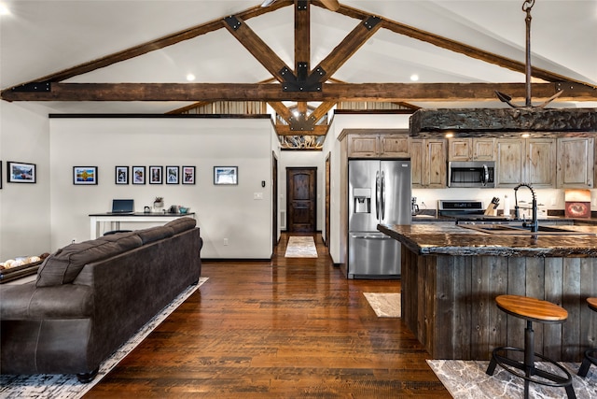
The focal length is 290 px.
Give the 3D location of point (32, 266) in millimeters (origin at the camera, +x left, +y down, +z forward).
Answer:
(2381, 600, 2605)

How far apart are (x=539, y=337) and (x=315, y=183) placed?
7204 mm

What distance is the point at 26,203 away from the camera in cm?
486

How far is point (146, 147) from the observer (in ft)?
18.0

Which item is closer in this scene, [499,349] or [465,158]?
[499,349]

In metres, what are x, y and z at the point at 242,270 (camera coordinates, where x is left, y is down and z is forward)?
(0.94, 1.18, 4.87)

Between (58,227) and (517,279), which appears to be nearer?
(517,279)

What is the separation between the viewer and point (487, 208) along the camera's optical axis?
508cm

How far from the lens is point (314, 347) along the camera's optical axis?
97.3 inches

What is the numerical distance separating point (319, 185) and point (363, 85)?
5327 mm

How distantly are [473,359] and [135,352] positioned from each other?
271 cm

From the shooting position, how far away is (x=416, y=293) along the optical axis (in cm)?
265

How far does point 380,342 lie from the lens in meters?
2.56

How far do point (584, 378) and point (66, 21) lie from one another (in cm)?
561

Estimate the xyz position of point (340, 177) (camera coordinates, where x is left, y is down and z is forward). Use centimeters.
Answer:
(-73, -38, 501)

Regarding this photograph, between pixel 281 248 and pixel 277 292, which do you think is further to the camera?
pixel 281 248

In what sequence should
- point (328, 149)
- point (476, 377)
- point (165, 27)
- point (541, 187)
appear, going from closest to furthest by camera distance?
point (476, 377) < point (165, 27) < point (541, 187) < point (328, 149)

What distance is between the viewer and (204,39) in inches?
157

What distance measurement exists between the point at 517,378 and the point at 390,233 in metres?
1.34

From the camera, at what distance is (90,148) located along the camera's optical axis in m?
5.44

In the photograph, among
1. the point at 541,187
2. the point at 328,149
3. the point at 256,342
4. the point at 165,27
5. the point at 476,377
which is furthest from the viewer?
the point at 328,149

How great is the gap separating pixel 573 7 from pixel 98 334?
481 centimetres

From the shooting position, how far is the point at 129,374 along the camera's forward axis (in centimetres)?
210
